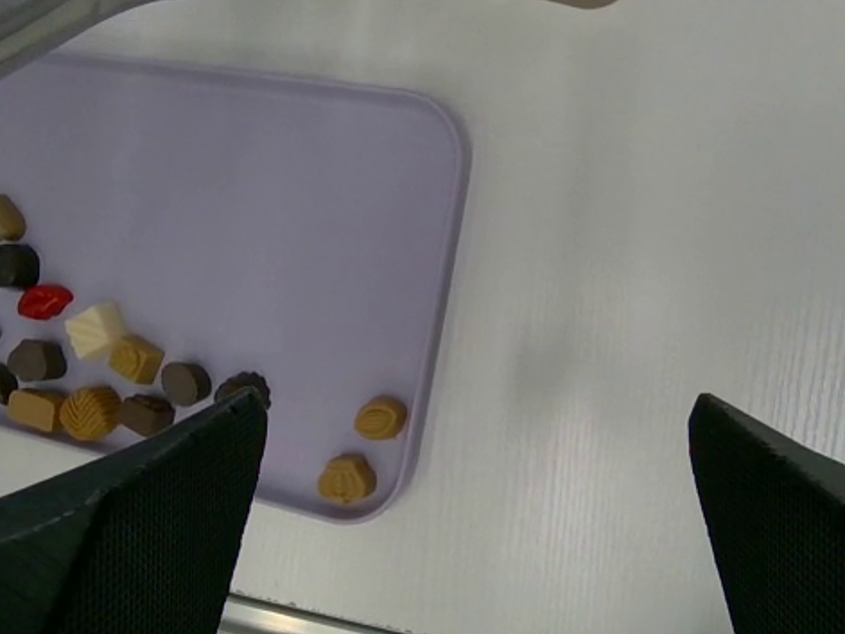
With a left-right mirroring error, which side of the gripper would the chocolate near (11, 264) show up on in the camera image, right or left?
A. right B. left
Answer: A
If the camera pans left, will the chocolate near (11, 264) drift toward the middle of the frame?
A. no B. yes
Answer: B
Which of the image's two halves, right or left, should you print if you want the part of the lilac tray near (266, 223) out of the print?
A. right B. left
Answer: A
